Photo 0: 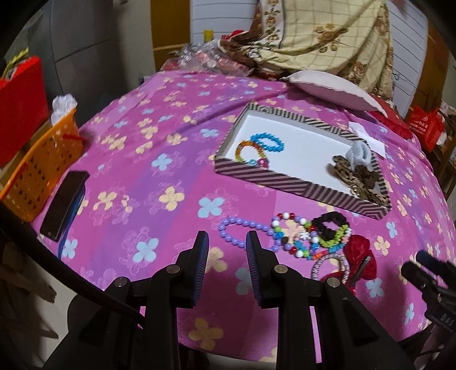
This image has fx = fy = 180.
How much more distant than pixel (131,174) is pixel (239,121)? 0.07m
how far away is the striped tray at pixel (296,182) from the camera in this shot 0.25m
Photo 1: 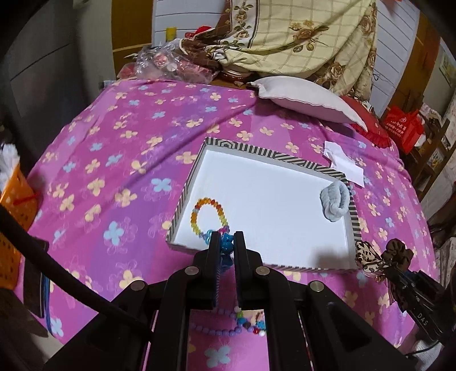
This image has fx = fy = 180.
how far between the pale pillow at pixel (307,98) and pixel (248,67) 0.39m
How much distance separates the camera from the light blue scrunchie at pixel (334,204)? 0.29m
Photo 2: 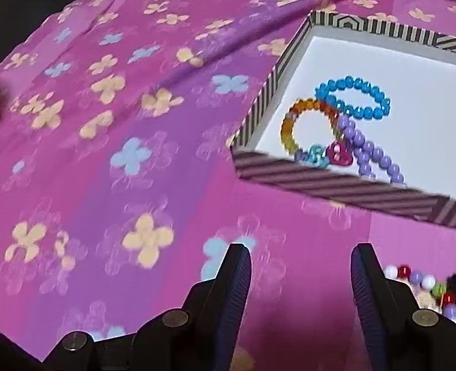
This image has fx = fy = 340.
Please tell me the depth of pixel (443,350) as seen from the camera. 0.06m
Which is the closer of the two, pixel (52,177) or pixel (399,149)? pixel (399,149)
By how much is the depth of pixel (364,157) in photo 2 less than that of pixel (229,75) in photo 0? 0.45m
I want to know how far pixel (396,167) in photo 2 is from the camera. 0.24m
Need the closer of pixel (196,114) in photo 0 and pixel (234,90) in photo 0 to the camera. pixel (196,114) in photo 0
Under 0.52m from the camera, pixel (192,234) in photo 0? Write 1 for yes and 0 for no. 1
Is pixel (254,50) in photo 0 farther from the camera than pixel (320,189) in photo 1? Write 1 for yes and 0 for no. 1
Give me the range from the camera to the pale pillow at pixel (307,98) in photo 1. 0.44m
